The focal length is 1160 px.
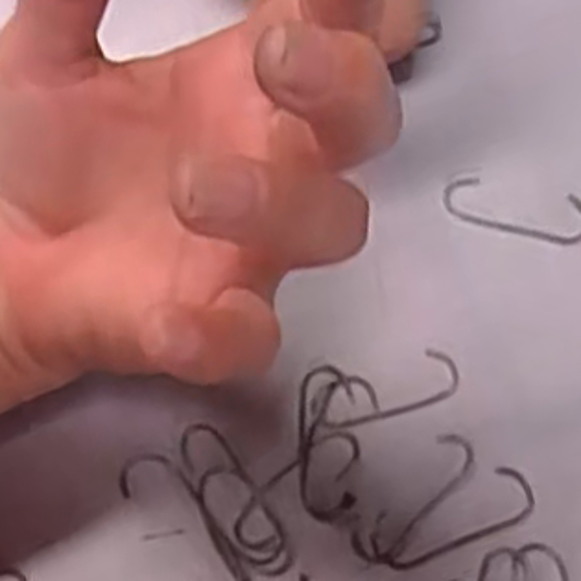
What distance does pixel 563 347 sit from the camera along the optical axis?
340 mm

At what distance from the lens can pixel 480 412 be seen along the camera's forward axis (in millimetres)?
331

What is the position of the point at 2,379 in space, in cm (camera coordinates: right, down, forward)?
(-7.0, 2.1, 28.2)

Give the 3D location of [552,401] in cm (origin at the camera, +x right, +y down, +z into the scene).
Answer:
(7.3, 3.1, 33.5)

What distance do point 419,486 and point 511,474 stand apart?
0.026 meters

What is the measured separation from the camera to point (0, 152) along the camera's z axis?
0.259 metres

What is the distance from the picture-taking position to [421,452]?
1.070 ft

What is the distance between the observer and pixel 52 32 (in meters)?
0.234

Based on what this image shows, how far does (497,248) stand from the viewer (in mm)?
350

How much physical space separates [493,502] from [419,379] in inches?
1.51

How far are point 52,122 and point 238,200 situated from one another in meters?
0.085

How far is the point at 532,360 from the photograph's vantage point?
13.31 inches

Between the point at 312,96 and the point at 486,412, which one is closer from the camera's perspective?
the point at 312,96

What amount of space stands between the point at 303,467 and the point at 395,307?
0.174 feet

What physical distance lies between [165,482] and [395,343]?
2.97 inches

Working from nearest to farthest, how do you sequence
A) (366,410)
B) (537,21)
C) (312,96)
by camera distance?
(312,96)
(366,410)
(537,21)

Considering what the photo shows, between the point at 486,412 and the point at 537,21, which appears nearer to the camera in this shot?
the point at 486,412

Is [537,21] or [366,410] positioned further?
[537,21]

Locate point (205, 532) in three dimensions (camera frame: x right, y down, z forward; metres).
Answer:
(-0.023, 0.064, 0.316)

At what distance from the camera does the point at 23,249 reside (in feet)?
0.889

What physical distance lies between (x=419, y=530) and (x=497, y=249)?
8.6 centimetres

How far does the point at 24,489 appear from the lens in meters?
0.315

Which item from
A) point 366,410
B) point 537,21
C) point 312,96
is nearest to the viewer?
point 312,96
